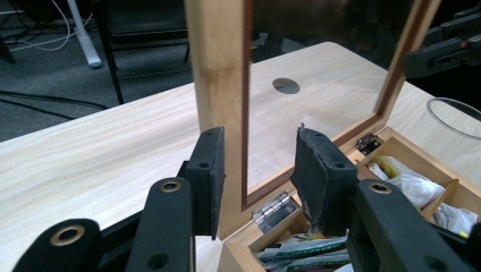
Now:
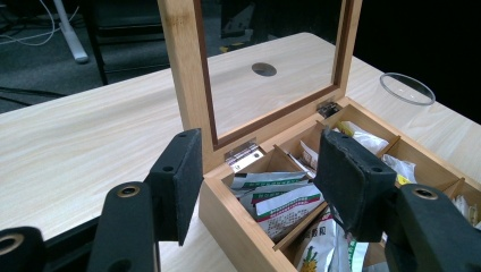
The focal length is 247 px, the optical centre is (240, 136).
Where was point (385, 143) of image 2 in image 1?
[440, 189]
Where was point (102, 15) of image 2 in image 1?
[116, 21]
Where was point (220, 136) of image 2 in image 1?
[250, 191]
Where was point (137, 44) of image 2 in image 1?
[150, 49]
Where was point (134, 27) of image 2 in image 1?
[147, 34]
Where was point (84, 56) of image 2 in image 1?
[98, 61]
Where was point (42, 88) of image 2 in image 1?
[56, 94]
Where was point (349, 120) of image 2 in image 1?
[392, 156]
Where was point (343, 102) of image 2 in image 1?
[384, 134]
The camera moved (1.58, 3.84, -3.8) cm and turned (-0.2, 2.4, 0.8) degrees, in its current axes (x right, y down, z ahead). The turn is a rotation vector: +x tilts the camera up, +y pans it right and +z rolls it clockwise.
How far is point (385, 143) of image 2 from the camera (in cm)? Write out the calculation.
Same point in image 1: (440, 189)
Lens distortion: small
Without the rotation = (440, 189) rotated by (0.2, -2.4, -0.8) degrees = (424, 184)
Parallax in y = 184 − 143 = 41 px
Pixels from centre = 184 − 136 = 48 px
Depth = (focal length × move down − pixels from centre × move ahead) ÷ parallax = (247 × 3.84 − 48 × (-3.8)) ÷ 41 = (948.48 − (-182.4)) ÷ 41 = 1130.88 ÷ 41 = 27.6 cm
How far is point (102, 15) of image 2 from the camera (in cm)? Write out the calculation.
Same point in image 1: (116, 21)
Lens distortion: small
Without the rotation = (116, 21) rotated by (0.2, -2.4, -0.8) degrees = (101, 19)
Parallax in y = 19 − 15 = 4 px, too small to triangulate
Estimated depth ≈ 98.1 cm
